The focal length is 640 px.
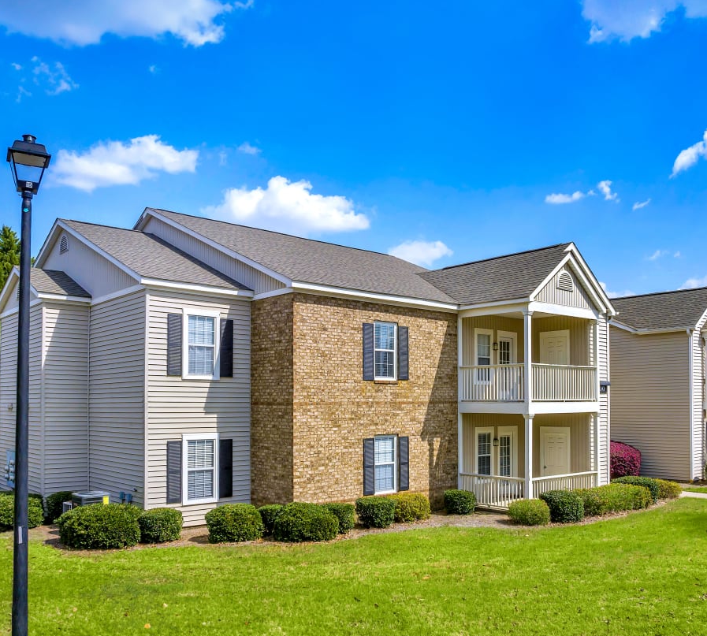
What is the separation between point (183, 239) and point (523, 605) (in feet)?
48.5

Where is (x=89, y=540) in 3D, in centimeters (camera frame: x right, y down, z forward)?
(-548, 461, 1324)

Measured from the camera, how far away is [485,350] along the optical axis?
21.9 meters

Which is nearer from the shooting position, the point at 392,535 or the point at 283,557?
the point at 283,557

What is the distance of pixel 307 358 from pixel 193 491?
14.5ft

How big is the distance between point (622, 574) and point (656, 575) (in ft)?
2.01

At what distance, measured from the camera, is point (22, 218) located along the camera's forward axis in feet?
22.4

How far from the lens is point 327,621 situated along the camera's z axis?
9189mm

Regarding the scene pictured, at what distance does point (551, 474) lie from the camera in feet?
75.7

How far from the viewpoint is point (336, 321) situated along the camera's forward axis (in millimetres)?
17279

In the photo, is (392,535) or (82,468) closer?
(392,535)

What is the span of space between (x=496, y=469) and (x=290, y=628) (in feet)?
47.5

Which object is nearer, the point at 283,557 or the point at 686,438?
the point at 283,557

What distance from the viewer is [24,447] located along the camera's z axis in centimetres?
665

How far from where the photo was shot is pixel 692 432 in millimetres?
26073

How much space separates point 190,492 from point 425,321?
331 inches

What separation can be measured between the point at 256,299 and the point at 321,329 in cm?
211

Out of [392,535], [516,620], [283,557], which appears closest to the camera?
[516,620]

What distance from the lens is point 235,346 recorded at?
57.2ft

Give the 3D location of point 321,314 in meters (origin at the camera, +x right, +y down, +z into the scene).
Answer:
(-0.83, -0.10, 16.97)

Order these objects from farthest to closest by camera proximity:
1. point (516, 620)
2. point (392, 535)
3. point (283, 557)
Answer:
point (392, 535), point (283, 557), point (516, 620)

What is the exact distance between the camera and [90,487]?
17894 mm

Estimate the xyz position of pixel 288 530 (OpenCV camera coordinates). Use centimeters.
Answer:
(-144, 471, 1421)
